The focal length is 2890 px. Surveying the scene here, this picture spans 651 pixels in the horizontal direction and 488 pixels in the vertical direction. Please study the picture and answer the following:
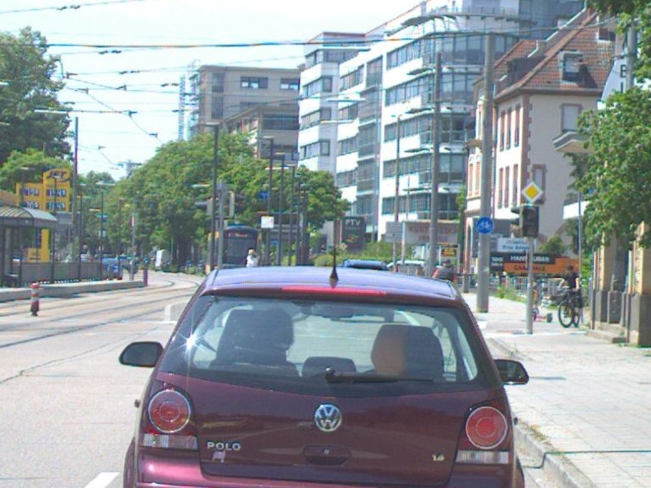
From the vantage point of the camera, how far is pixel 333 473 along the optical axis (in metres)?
10.9

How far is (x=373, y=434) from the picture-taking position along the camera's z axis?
10956 mm

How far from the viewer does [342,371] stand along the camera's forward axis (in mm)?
11412

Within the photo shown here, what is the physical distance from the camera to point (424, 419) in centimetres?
1098

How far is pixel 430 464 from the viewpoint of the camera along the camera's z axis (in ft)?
35.9

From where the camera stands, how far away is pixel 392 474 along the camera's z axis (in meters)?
11.0

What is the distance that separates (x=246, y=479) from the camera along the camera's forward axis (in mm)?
10980

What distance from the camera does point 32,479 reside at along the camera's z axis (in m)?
19.0
